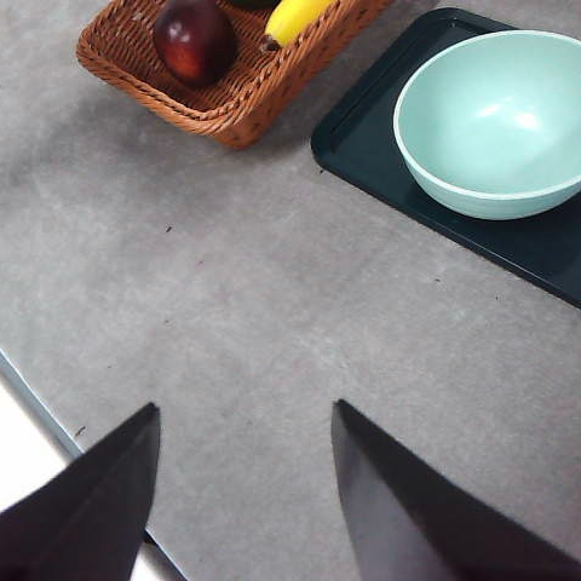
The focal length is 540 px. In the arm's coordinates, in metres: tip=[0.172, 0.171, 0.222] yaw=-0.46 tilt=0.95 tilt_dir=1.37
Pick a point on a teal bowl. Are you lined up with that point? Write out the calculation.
Teal bowl: at (506, 121)
Where the gripper would land if lowered vertically: (371, 531)
Gap right in the image ≈ 0.117 m
Gap up in the image ≈ 0.242 m
Image right, in the arm's axes = (cos(yaw), sin(yaw)) = (cos(-0.46), sin(-0.46)) = (0.896, -0.444)
Image up, in the arm's axes = (-sin(yaw), cos(yaw)) = (0.444, 0.896)
Move = gap right * image right + gap up * image up = 0.117 * (0.896, -0.444) + 0.242 * (0.444, 0.896) = (0.212, 0.165) m
Target = tip + move = (0.172, 0.171) + (0.212, 0.165) = (0.384, 0.336) m
Length of the move = sqrt(0.212^2 + 0.165^2) = 0.269 m
Lined up (within 0.02 m)? 0.269 >= 0.02, so no
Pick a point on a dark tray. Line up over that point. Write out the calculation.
Dark tray: at (565, 248)
Where the gripper would land if lowered vertically: (371, 531)
Gap right in the image ≈ 0.128 m
Gap up in the image ≈ 0.146 m
Image right, in the arm's axes = (cos(yaw), sin(yaw)) = (cos(-0.46), sin(-0.46)) = (0.896, -0.444)
Image up, in the arm's axes = (-sin(yaw), cos(yaw)) = (0.444, 0.896)
Move = gap right * image right + gap up * image up = 0.128 * (0.896, -0.444) + 0.146 * (0.444, 0.896) = (0.180, 0.074) m
Target = tip + move = (0.172, 0.171) + (0.180, 0.074) = (0.352, 0.245) m
Length of the move = sqrt(0.180^2 + 0.074^2) = 0.195 m
Lined up before moving (within 0.02 m)? 0.195 >= 0.02, so no
